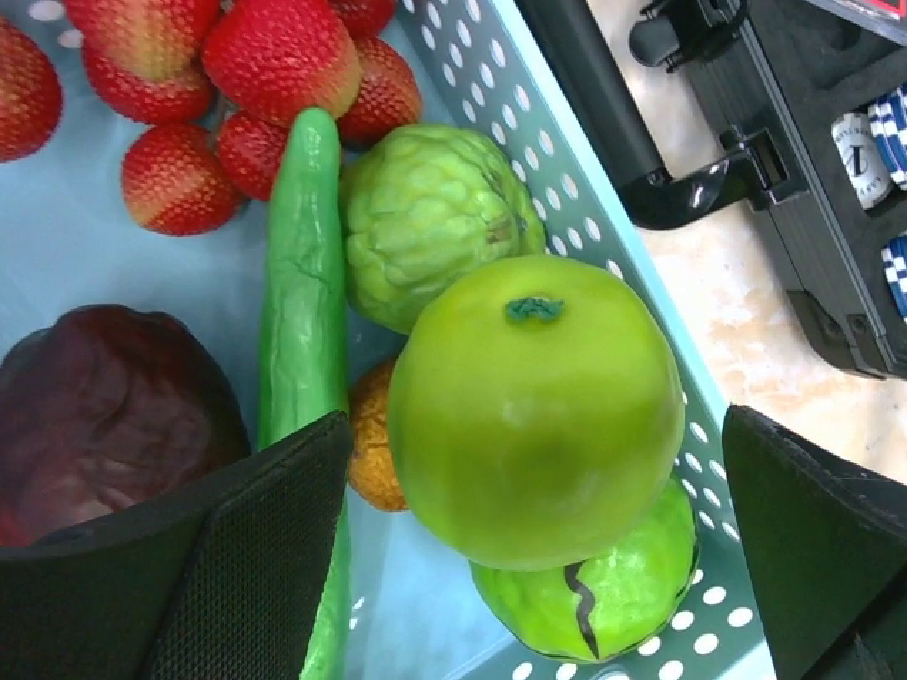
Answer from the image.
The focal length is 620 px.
**which one closer to gripper, the long green cucumber at [305, 381] or the light blue basket at [37, 248]?
Options: the long green cucumber | the light blue basket**
the long green cucumber

